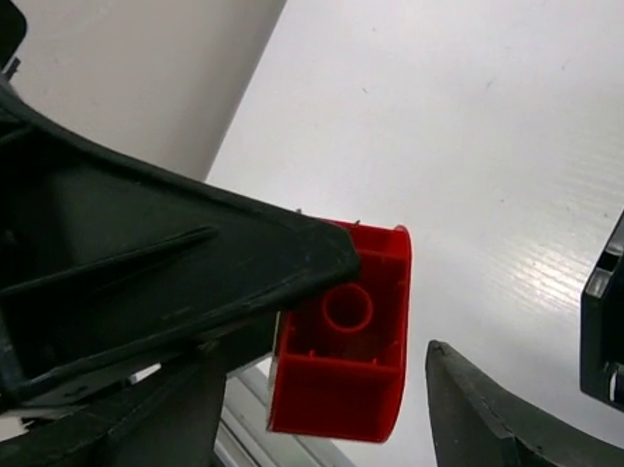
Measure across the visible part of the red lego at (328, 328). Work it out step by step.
True size ≈ 3.1 cm
Opposite edges: (280, 324), (406, 336)
Size in the image = √((406 - 280)² + (336 - 324)²) = 127 px
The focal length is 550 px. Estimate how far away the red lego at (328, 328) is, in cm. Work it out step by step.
Distance = focal length × true size / size in the image = 550 × 3.1 / 127 = 13.4 cm
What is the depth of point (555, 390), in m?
0.297
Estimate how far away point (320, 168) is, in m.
0.470
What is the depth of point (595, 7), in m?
0.333
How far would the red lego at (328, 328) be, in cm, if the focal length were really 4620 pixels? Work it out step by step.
Distance = focal length × true size / size in the image = 4620 × 3.1 / 127 = 112.8 cm
